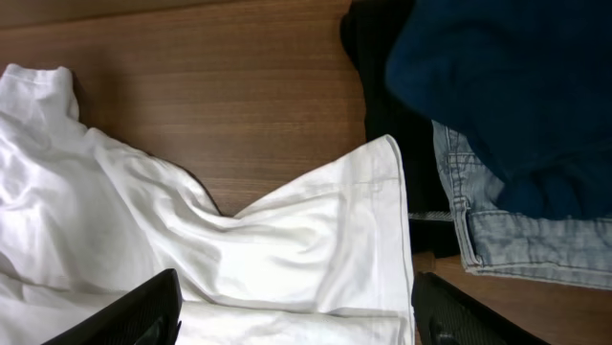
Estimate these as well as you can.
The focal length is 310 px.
The in-plane displacement between the gripper axis and the blue garment seen at (500,65) amounts to 135 mm to the right and 50 mm up.
Measured at the fingertips, my distance to the black garment seen at (375,18) is 297 mm.
Looking down the gripper's axis, the fingertips are behind the blue garment seen at (500,65) by 153 mm.
